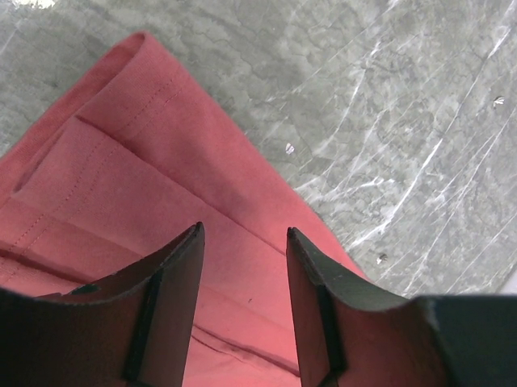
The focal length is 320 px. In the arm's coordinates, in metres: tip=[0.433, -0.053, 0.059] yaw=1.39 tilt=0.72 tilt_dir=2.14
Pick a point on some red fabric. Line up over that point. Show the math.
Red fabric: pixel (135, 157)
Spot straight below the gripper: (212, 205)
Offset right in the picture: about -0.038 m
Offset up in the picture: about 0.035 m
Picture right, in the arm's axes = (cos(yaw), sin(yaw)) = (cos(1.39), sin(1.39)) = (0.180, 0.984)
Picture up, in the arm's axes = (-sin(yaw), cos(yaw)) = (-0.984, 0.180)
Move = offset right * picture right + offset up * picture up = -0.038 * (0.180, 0.984) + 0.035 * (-0.984, 0.180) = (-0.041, -0.031) m
Goal = tip + move = (0.433, -0.053) + (-0.041, -0.031) = (0.392, -0.084) m
Length of the move = sqrt((-0.041)^2 + (-0.031)^2) = 0.051 m
Lined up before moving (within 0.02 m)? 0.051 >= 0.02, so no
